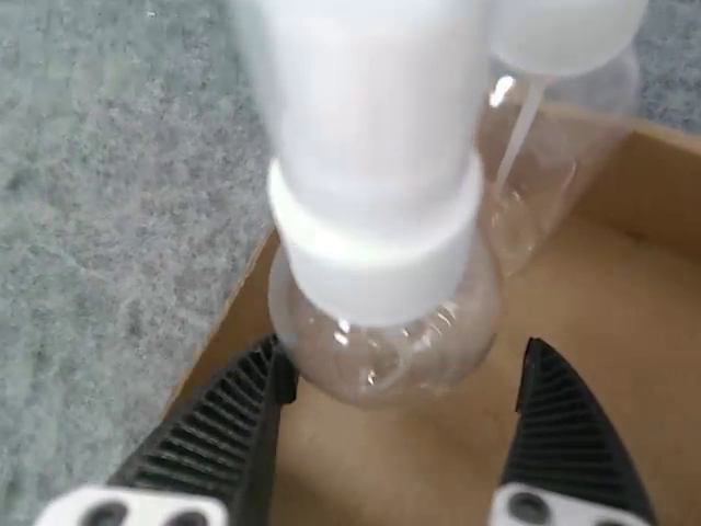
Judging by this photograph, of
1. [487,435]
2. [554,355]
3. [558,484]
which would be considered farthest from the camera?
[487,435]

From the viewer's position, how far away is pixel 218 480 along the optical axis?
82 millimetres

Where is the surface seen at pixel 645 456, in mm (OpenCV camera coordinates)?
(95, 61, 157)

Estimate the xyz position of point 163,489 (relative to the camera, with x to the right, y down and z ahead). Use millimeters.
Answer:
(-29, 36, 78)

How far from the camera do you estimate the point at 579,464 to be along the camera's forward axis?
0.277ft

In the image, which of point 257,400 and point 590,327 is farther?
point 590,327

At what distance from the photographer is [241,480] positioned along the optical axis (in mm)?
82

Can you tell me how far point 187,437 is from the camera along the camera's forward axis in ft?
0.29

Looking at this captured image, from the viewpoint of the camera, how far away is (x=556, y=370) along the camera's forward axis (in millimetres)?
112

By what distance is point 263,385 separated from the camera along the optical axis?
106 mm

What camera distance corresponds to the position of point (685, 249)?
0.17m

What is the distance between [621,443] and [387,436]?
9.3cm

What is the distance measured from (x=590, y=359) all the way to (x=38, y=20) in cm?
32.0

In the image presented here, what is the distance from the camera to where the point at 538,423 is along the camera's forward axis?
3.79 inches

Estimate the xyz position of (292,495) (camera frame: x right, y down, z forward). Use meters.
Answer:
(-0.018, 0.081, 0.172)

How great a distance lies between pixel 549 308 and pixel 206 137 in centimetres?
16.4

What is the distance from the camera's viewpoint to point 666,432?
158mm

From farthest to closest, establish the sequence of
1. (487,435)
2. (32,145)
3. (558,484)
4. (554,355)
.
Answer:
1. (32,145)
2. (487,435)
3. (554,355)
4. (558,484)

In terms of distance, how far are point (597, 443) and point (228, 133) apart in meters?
0.19

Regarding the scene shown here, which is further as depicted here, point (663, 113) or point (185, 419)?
point (663, 113)

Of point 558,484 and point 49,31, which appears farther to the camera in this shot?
point 49,31

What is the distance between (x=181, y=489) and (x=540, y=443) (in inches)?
2.46

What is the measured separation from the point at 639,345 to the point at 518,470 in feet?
0.36
